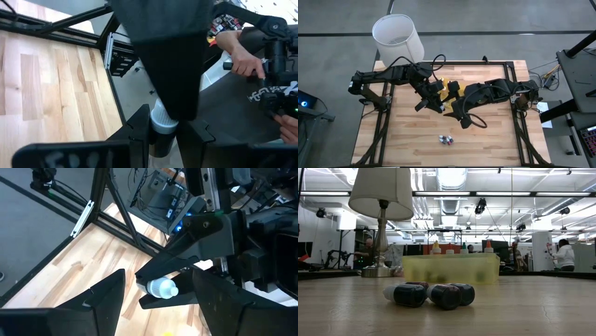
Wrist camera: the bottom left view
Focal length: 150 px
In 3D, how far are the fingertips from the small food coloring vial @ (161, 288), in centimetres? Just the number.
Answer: 0.9
